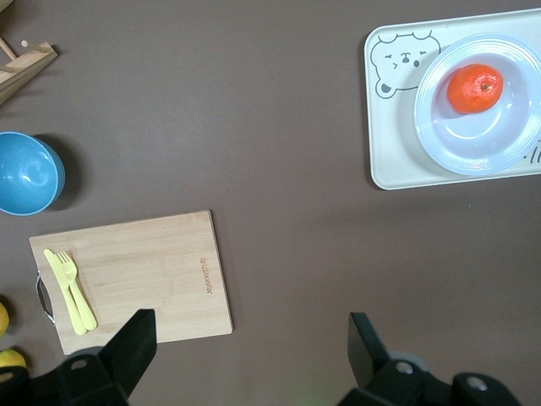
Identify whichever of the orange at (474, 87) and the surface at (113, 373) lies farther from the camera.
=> the orange at (474, 87)
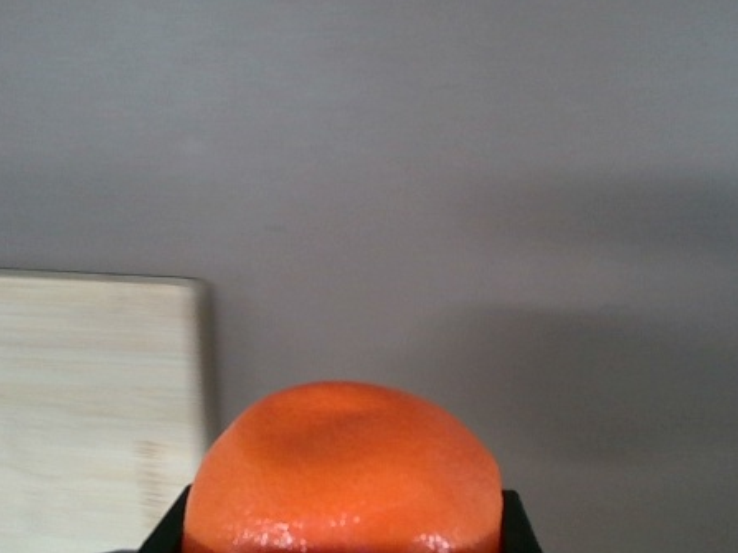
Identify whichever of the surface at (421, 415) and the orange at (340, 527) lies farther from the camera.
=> the surface at (421, 415)
